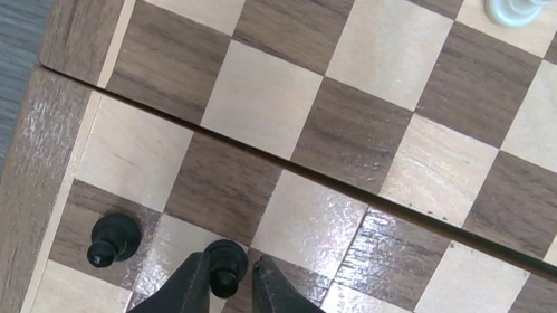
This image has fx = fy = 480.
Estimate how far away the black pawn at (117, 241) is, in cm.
15.0
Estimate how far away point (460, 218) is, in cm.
15.7
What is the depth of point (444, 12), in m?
0.14
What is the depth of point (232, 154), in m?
0.15
